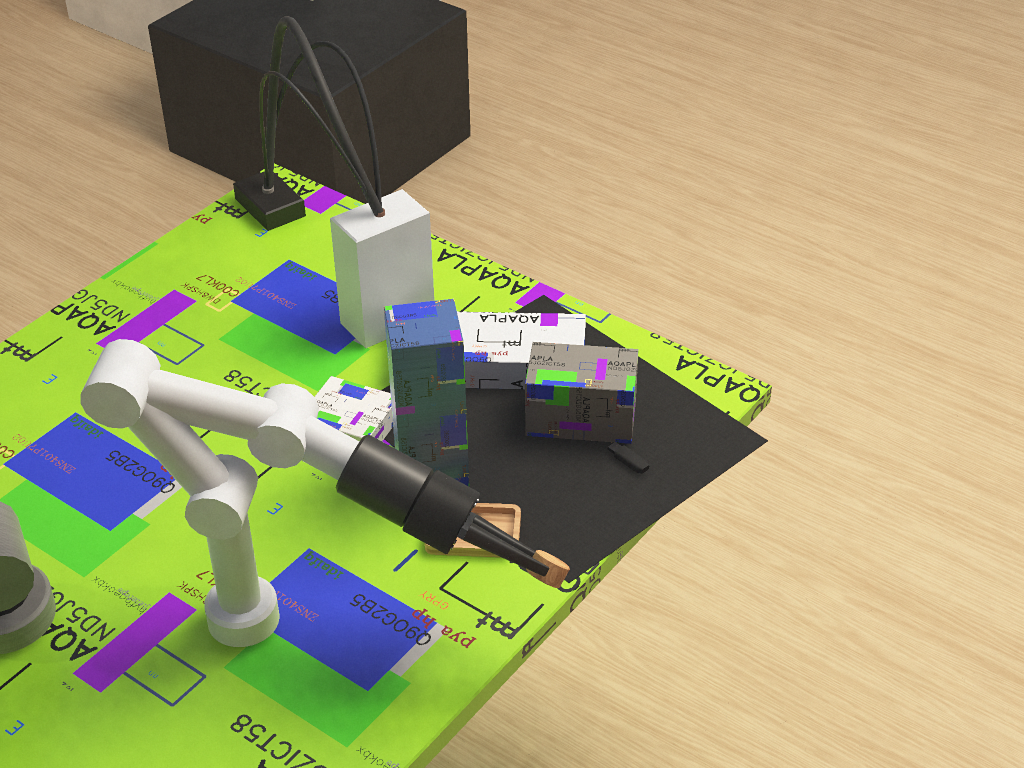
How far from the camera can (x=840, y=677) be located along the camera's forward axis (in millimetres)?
2409

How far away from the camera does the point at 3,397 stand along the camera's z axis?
1.911 metres

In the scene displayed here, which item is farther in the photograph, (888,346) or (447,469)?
(888,346)

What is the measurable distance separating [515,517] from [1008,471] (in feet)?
4.168

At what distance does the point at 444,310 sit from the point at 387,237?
0.227 m

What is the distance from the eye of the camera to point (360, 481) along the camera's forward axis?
151.5 centimetres

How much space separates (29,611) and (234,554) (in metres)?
0.225

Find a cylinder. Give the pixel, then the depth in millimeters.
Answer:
(554, 569), 1523 millimeters

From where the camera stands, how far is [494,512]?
1.756 metres

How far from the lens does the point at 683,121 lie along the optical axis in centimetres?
352.6

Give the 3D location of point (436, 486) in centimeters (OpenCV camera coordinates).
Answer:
(-6.8, 9.2, 150.3)

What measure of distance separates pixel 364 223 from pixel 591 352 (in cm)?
29.8

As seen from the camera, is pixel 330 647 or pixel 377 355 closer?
pixel 330 647

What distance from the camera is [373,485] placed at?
4.967ft

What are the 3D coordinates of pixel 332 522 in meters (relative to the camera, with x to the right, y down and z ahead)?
(-0.188, 0.145, 1.755)

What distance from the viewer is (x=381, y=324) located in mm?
1959

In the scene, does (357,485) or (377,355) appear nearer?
(357,485)

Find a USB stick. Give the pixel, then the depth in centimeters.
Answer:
(629,458), 180.7 centimeters

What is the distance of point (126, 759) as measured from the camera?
1.532m
